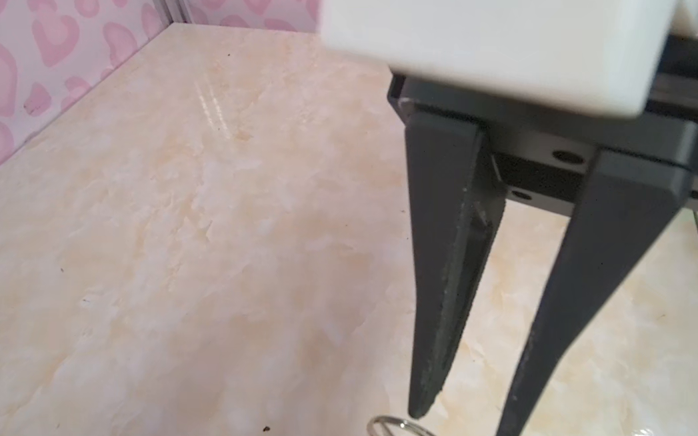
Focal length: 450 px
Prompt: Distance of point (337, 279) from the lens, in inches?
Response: Roughly 14.6 inches.

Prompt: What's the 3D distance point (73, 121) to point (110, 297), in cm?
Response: About 29.1 centimeters.

